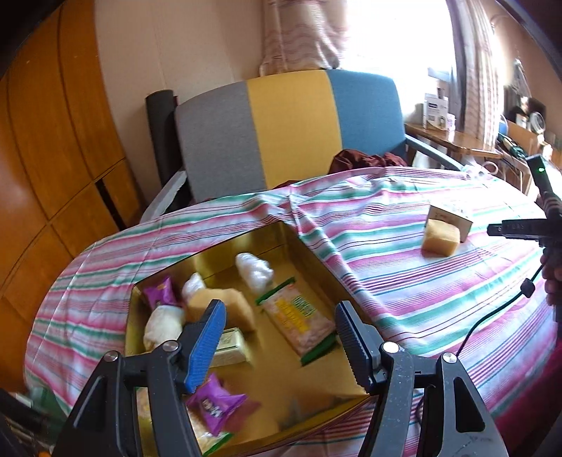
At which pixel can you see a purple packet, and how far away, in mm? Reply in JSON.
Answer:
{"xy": [214, 404], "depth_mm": 157}

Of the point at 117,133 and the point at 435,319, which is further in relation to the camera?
the point at 117,133

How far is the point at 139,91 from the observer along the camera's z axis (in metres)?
0.834

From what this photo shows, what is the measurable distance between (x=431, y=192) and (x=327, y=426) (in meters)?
0.557

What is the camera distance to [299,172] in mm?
965

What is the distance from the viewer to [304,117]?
2.763ft

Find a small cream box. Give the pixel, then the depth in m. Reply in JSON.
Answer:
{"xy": [230, 346], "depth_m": 0.212}

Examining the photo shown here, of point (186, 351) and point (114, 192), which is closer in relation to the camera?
point (186, 351)

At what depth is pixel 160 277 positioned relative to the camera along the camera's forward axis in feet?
1.009

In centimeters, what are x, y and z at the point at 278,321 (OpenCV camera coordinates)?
(-0.1, 9.1, 24.9)

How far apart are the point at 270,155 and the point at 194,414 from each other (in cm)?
96.4

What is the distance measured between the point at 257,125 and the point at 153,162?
772 millimetres

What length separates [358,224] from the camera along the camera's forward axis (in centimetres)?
38.1

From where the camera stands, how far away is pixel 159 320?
244mm

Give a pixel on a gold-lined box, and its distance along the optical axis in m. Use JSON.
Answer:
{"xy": [309, 260], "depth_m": 0.292}

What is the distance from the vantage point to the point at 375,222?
1.262 ft

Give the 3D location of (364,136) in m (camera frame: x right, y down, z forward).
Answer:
(0.406, -0.524, 0.878)

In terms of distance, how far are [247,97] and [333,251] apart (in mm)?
865

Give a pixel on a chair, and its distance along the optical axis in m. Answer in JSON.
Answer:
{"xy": [292, 130], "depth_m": 0.870}

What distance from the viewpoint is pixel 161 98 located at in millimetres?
817

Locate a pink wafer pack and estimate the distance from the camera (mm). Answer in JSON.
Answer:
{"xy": [299, 318], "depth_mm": 238}

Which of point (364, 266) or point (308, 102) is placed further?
point (308, 102)
